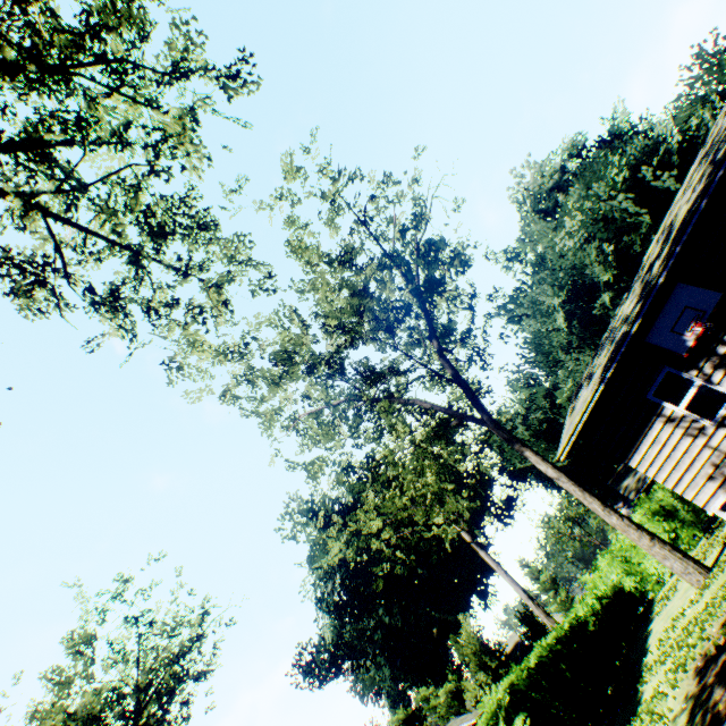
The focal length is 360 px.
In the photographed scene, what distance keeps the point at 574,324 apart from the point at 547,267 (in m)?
11.7

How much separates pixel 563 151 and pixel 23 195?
43.4m

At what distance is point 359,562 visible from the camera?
3784 cm

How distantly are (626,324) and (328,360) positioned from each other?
41.2 feet

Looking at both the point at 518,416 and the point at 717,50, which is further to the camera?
the point at 518,416

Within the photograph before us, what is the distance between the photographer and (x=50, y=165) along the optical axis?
7.39 m

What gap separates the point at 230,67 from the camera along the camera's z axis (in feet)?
30.4

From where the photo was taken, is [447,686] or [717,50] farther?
[447,686]

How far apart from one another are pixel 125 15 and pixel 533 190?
39.9m

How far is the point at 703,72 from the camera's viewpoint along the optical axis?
2783cm

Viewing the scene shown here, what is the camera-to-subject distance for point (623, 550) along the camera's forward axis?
22344 millimetres

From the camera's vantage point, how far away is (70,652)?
2834 centimetres

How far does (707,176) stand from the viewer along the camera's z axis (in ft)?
29.3

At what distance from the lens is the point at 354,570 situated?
37375mm

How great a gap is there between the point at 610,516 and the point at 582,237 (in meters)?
24.7

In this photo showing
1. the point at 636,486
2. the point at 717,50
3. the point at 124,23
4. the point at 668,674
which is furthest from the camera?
the point at 717,50

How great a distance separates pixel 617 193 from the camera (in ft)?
89.7

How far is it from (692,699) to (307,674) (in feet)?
143

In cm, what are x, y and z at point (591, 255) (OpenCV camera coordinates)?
(1818, -853, 2888)

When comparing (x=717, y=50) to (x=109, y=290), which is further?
(x=717, y=50)

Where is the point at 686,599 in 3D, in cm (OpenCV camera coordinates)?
(1113, 813, 1248)

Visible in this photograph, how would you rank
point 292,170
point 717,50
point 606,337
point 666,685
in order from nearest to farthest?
point 666,685 < point 606,337 < point 292,170 < point 717,50

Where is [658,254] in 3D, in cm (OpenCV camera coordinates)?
(885, -325, 1088)
